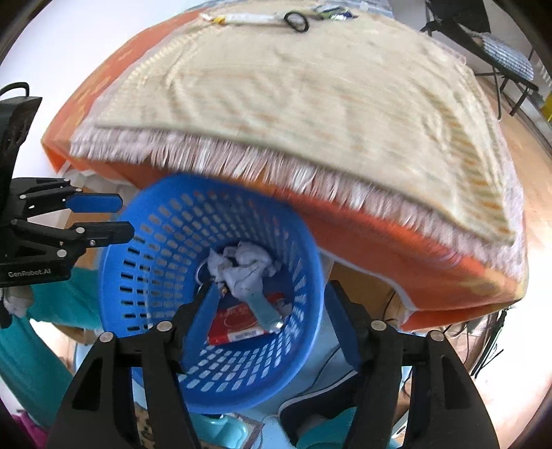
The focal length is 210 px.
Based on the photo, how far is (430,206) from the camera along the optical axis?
12.3 cm

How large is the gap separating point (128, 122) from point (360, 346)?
282 mm

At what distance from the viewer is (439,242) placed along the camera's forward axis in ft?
0.391

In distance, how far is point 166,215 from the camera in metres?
0.258

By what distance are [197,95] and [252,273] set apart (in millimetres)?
306

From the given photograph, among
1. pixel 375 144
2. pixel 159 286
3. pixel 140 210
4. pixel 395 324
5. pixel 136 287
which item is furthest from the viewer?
pixel 395 324

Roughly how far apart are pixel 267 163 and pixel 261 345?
29.6 cm

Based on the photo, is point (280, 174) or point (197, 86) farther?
point (197, 86)

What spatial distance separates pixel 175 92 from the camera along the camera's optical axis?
0.180 metres

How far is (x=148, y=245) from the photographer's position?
0.855 ft

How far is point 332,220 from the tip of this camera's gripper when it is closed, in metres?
0.062

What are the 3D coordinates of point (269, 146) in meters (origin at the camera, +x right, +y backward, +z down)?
(-0.001, -0.146, -0.060)

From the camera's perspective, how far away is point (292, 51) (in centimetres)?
18.3

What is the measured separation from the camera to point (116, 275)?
0.211 metres

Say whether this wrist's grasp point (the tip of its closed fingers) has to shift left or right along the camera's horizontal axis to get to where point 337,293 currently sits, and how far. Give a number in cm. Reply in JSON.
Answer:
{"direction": "right", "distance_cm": 3.2}

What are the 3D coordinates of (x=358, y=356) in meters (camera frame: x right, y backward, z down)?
(0.033, -0.065, 0.048)

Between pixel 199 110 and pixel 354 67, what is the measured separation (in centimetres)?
16.8

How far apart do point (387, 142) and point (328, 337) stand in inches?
14.41

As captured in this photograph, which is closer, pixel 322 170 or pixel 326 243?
pixel 322 170

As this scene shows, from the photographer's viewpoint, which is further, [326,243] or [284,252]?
[284,252]

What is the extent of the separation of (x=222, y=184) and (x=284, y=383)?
20.4cm

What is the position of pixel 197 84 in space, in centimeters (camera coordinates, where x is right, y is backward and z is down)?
(-8.0, -17.9, -15.7)

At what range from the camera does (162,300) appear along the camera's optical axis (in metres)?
0.296

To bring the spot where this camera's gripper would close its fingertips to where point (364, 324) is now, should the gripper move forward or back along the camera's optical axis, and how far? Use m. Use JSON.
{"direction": "back", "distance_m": 0.053}

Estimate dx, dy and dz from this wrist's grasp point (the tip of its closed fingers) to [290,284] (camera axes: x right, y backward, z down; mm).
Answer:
(33, -238, 60)

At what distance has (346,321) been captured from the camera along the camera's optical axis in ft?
0.275

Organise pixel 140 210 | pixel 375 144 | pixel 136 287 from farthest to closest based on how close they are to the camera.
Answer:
1. pixel 136 287
2. pixel 140 210
3. pixel 375 144
